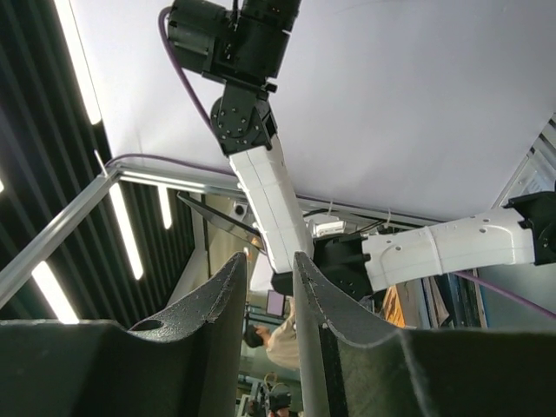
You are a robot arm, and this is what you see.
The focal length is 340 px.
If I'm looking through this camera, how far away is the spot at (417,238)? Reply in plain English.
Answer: It's about 440 mm away.
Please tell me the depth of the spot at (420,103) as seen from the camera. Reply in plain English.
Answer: I'd estimate 642 mm.
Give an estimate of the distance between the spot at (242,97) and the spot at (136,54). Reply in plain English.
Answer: Looks like 451 mm.
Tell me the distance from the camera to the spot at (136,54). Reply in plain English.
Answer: About 684 mm.
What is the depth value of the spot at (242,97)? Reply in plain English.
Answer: I'd estimate 362 mm.
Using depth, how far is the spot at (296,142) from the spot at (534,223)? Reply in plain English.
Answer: 466 mm
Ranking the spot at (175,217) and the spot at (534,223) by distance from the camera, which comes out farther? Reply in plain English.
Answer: I think the spot at (175,217).
